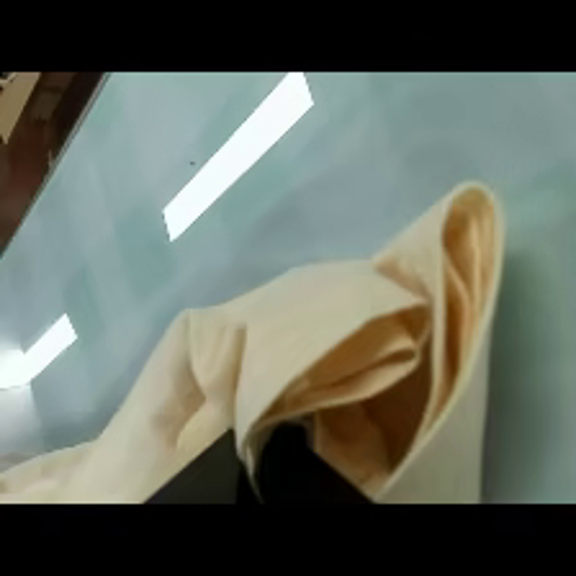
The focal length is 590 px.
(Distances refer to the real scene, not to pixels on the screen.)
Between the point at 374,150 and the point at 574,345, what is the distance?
7.1 cm

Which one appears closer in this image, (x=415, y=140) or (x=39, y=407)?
(x=415, y=140)

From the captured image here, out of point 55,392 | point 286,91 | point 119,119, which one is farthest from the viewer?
point 55,392

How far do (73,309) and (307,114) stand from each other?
0.20 metres

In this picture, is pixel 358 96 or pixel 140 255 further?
pixel 140 255

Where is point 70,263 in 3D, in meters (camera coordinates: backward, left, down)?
(-0.322, 0.098, -0.031)

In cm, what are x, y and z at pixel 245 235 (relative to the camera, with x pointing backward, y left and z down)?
(-20.8, 0.2, -3.0)

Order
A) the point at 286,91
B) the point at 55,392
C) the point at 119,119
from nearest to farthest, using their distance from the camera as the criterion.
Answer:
the point at 286,91 < the point at 119,119 < the point at 55,392

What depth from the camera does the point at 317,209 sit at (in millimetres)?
181

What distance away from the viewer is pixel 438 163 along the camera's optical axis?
147mm

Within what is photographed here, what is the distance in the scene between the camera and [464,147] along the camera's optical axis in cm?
14.1

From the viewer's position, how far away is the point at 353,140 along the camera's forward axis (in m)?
0.17

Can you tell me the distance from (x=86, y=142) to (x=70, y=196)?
1.37 inches

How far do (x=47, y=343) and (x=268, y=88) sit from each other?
239 millimetres

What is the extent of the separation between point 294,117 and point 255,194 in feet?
0.10

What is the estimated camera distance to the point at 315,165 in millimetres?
178

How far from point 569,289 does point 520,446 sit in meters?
0.04

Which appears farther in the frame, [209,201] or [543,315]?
[209,201]

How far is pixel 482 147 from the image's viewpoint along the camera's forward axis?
0.14 metres

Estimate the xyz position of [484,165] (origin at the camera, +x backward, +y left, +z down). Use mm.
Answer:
(-139, -55, -36)

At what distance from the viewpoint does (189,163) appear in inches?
8.86

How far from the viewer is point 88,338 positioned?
1.053 ft

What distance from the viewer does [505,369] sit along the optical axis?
145 millimetres
